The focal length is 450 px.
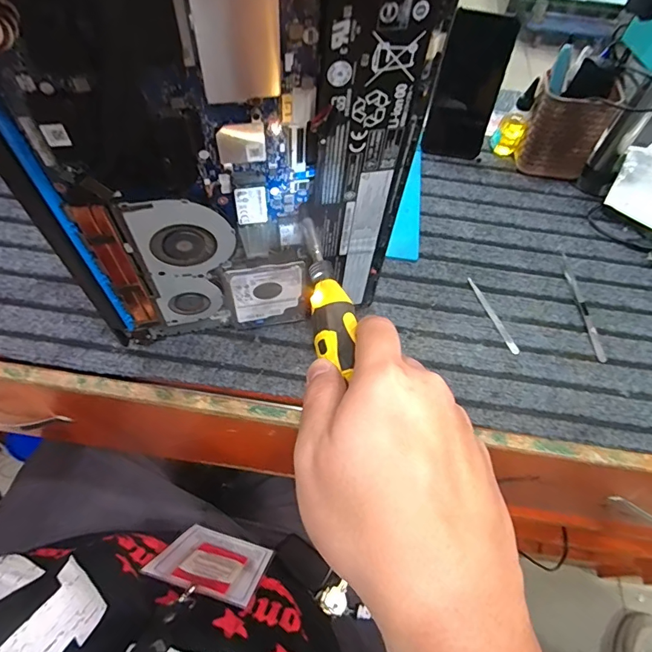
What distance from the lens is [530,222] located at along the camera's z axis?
56.2 centimetres

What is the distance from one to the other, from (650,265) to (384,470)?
0.525m

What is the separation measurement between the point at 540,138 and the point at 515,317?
9.97 inches

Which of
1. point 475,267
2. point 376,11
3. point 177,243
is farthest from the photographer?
point 475,267

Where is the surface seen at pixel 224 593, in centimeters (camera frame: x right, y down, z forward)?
(-8.4, 22.1, 36.8)

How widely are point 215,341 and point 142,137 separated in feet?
0.773

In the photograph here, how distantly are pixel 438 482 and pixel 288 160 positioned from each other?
21.2cm

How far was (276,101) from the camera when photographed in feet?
0.822

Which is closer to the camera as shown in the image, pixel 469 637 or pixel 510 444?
pixel 469 637

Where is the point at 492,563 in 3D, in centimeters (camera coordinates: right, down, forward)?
(6.5, 9.3, 17.3)

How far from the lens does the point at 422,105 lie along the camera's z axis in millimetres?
277

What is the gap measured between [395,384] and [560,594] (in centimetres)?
114.6

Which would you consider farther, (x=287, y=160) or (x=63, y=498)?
(x=63, y=498)

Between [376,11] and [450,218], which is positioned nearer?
[376,11]

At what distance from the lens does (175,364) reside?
0.431 meters

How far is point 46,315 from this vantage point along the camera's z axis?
455mm

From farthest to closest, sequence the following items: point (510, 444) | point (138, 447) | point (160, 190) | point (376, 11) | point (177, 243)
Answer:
point (138, 447) → point (510, 444) → point (177, 243) → point (160, 190) → point (376, 11)

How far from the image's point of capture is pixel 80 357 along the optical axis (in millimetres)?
435

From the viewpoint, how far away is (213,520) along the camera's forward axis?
1.833ft

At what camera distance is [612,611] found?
0.971m

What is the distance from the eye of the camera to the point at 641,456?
0.412m

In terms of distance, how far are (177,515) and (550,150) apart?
2.173ft

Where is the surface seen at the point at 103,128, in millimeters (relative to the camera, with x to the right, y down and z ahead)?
(-120, -106, 239)
